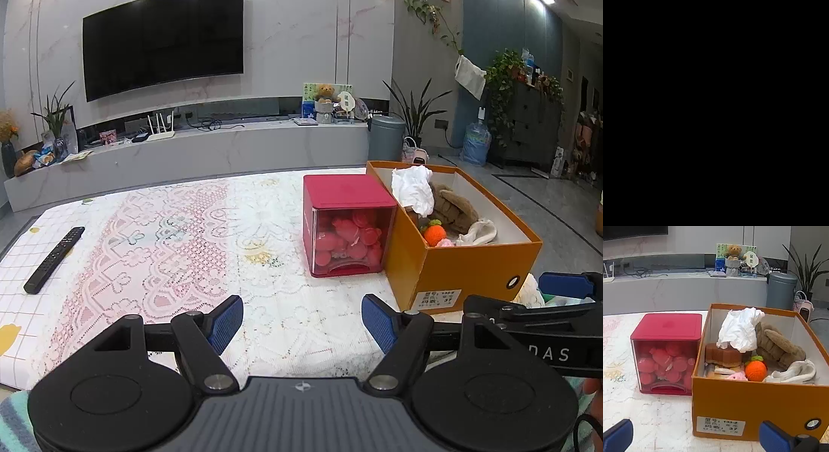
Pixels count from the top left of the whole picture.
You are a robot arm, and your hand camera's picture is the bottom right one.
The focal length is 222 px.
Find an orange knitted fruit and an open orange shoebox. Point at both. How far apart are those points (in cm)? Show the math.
Orange knitted fruit: at (756, 370), depth ≈ 40.0 cm
Open orange shoebox: at (762, 407), depth ≈ 27.4 cm
Offset in the image plane ≈ 5.3 cm
Depth offset = 40.0 − 27.4 = 12.6 cm
Distance = √(offset in the image plane² + depth offset²) = √(5.3² + 12.6²) = 13.7 cm
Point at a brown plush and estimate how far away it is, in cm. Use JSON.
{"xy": [779, 346], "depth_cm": 38.6}
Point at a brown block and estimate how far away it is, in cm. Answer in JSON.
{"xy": [724, 353], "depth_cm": 41.2}
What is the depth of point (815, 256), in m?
1.64
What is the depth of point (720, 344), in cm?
41.2
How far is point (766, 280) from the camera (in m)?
1.75
